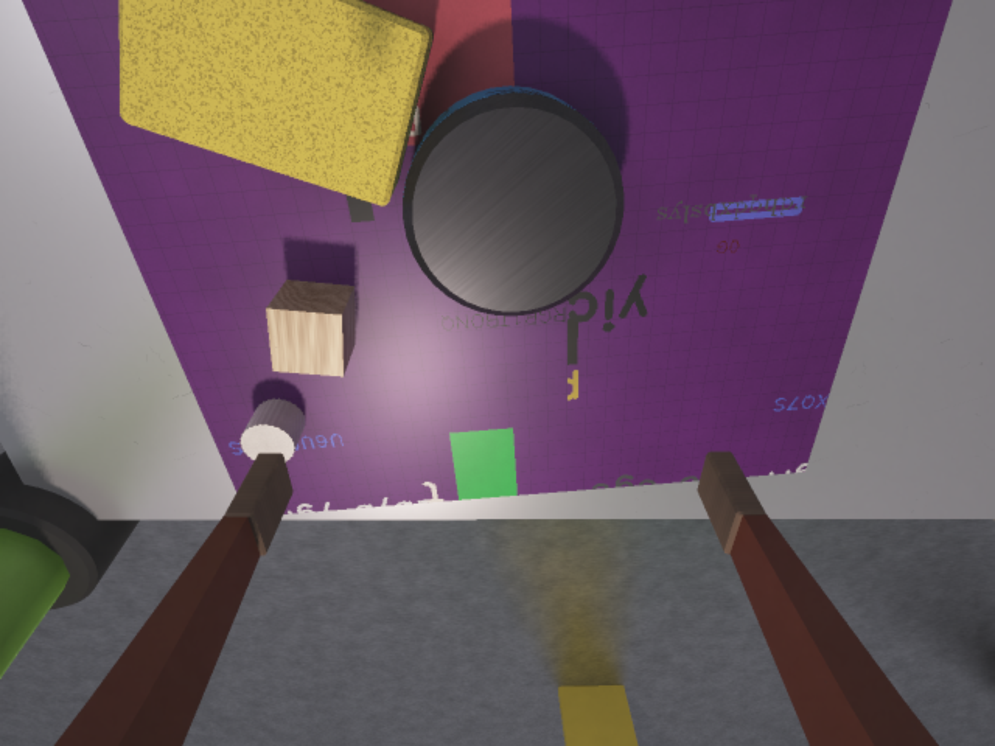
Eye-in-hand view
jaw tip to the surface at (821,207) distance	21.4cm.
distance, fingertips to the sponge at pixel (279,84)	14.9cm.
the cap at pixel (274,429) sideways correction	10.9cm left.
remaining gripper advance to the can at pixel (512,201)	11.4cm.
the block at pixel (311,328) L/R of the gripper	Left.
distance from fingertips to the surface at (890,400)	28.7cm.
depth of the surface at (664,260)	25.6cm.
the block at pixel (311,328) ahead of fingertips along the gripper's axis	11.4cm.
